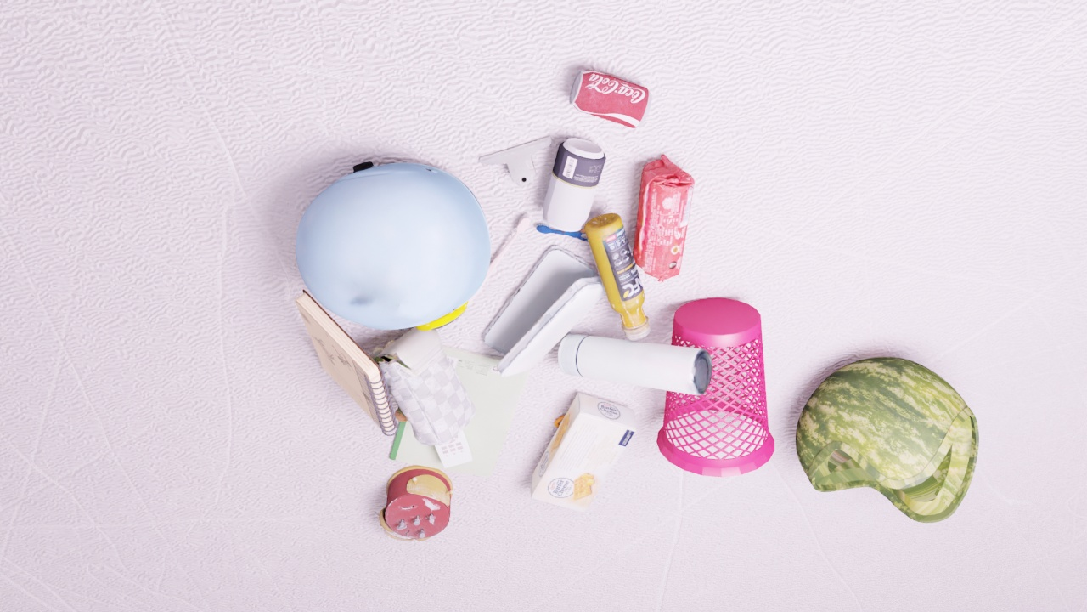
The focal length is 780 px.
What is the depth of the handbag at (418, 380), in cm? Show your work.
Endpoints: (401, 337), (454, 440)
Physical size ~ 17.5 cm
Size in the image = sqrt((454 - 401)**2 + (440 - 337)**2) = 116 px
Distance from the camera = focal length * physical size / size in the image = 780 * 17.5 / 116 = 117.7 cm
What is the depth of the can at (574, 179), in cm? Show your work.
Endpoints: (586, 139), (559, 230)
Physical size ~ 12.8 cm
Size in the image = sqrt((586 - 559)**2 + (230 - 139)**2) = 95 px
Distance from the camera = focal length * physical size / size in the image = 780 * 12.8 / 95 = 105.1 cm
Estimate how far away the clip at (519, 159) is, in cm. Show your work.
Endpoints: (478, 161), (551, 139)
Physical size ~ 10.3 cm
Size in the image = sqrt((551 - 478)**2 + (161 - 139)**2) = 76 px
Distance from the camera = focal length * physical size / size in the image = 780 * 10.3 / 76 = 105.7 cm
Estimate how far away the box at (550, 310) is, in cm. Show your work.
Endpoints: (584, 261), (499, 372)
Physical size ~ 21.2 cm
Size in the image = sqrt((584 - 499)**2 + (372 - 261)**2) = 140 px
Distance from the camera = focal length * physical size / size in the image = 780 * 21.2 / 140 = 118.1 cm
